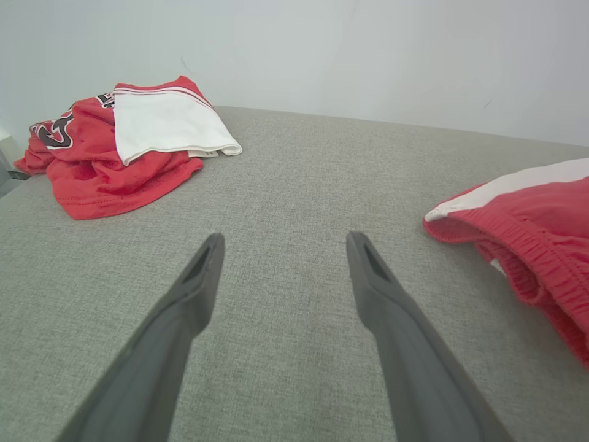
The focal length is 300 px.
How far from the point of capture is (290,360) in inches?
6.40

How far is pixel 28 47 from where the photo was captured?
62.9 cm

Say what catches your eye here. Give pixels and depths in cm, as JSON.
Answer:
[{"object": "shorts", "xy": [575, 215], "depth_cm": 17.6}]

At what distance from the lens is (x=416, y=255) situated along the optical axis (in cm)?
21.5

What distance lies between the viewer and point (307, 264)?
0.208 meters

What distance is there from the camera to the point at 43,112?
720 millimetres

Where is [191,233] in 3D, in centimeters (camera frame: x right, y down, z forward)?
(-8.0, 1.0, 22.8)

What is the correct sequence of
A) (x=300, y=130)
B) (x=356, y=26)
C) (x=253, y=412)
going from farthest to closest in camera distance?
(x=356, y=26) > (x=300, y=130) > (x=253, y=412)

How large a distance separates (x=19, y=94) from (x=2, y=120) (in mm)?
126

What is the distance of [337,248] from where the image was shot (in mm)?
218

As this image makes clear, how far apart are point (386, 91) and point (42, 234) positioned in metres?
0.581

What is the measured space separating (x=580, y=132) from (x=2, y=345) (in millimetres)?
866

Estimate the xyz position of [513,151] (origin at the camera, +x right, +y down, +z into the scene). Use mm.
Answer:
(256, -81, 352)

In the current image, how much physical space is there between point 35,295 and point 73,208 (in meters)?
0.083

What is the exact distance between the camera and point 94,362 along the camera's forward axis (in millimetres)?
160

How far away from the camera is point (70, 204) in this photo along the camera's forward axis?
0.796 ft

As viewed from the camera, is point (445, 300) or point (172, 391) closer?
point (172, 391)

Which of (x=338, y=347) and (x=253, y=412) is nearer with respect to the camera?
(x=253, y=412)
